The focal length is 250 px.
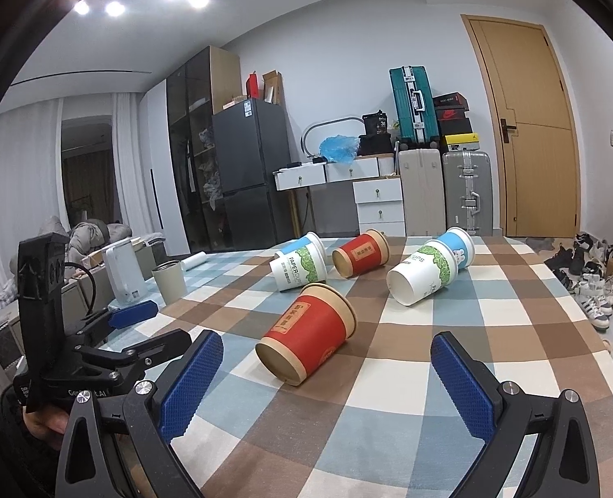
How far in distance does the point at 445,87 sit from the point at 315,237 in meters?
2.098

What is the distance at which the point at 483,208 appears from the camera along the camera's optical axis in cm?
137.7

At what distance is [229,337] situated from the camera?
1.021ft

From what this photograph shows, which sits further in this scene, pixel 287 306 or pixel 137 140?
pixel 137 140

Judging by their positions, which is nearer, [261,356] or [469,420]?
[469,420]

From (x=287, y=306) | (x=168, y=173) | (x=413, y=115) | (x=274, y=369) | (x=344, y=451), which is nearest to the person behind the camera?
(x=344, y=451)

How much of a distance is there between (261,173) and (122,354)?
2.032 m

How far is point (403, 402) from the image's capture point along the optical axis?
166mm

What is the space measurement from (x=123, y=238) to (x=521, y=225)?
11.140 ft

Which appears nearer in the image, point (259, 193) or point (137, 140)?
point (259, 193)

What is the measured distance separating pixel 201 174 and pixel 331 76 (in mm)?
1630

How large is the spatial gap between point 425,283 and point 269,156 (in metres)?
2.019

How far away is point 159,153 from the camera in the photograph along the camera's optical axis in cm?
259.1

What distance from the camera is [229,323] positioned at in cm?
34.9

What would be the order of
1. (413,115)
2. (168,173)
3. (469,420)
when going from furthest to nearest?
(168,173) > (413,115) > (469,420)

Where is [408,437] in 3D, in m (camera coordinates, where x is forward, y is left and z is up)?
(0.132, -0.071, -0.134)

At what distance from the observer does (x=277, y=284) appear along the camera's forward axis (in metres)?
0.414

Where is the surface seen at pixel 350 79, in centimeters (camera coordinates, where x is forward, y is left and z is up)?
(190.8, -36.2, 155.5)

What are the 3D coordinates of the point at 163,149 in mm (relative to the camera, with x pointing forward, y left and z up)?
(2540, 1741, 1221)

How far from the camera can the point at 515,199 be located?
1599 mm

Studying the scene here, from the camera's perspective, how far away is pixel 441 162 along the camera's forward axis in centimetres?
145.5

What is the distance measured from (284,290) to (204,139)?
2.456m

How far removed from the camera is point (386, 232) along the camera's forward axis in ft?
5.800
